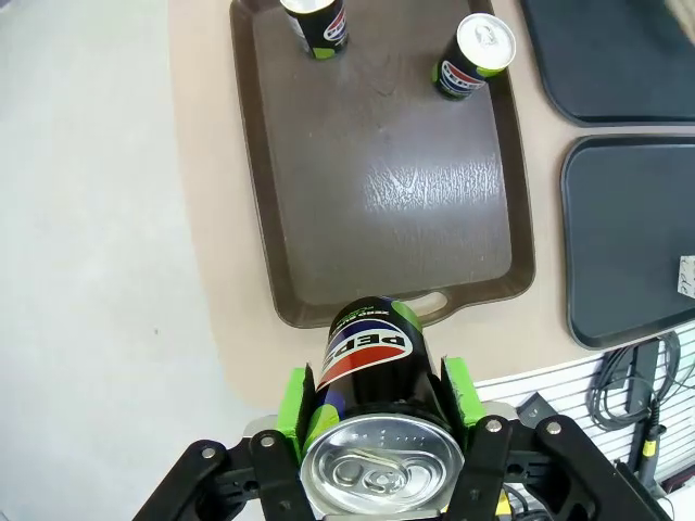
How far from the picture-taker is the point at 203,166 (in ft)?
1.38

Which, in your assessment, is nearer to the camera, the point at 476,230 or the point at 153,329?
the point at 476,230

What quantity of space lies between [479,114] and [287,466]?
0.40 m

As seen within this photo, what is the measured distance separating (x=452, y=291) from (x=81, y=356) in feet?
2.20

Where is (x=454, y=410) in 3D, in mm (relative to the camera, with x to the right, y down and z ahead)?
(34, 46, 116)

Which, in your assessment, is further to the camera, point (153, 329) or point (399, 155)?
point (153, 329)

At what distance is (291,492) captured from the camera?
81mm

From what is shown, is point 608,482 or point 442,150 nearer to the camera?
point 608,482

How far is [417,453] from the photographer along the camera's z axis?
0.10 metres

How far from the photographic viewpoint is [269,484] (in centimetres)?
8.4

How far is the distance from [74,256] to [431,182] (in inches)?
22.76

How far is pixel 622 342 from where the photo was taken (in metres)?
0.43

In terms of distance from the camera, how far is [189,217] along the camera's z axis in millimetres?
433

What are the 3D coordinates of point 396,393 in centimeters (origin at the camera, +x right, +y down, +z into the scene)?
(1.5, 3.8, 11.3)

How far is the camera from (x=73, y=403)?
0.68 meters

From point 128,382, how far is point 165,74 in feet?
1.69

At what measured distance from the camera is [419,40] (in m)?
0.38

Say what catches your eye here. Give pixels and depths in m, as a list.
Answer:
- black Pepsi can (371, 352): 0.139 m
- brown tray (327, 217): 0.422 m
